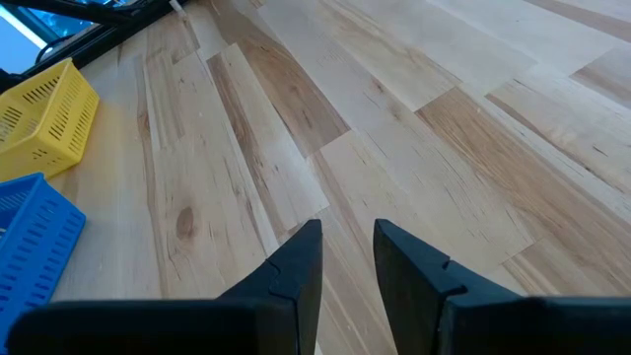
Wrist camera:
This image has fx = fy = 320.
the yellow basket seen at column 49, row 105 height off gripper centerline, wrist view (cm) = 0.8 up
left or right the blue basket seen at column 42, row 222 = left
end effector lateral offset to the yellow basket seen at column 49, row 105 (cm) = 31.1 to the left
